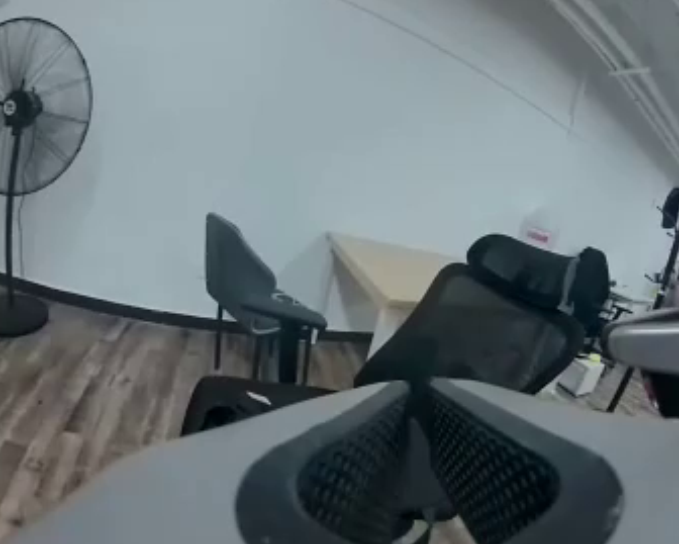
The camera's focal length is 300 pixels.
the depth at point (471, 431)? Estimated at 0.08 m.
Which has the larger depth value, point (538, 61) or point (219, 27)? Farther: point (538, 61)
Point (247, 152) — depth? I'd say 1.62 m.
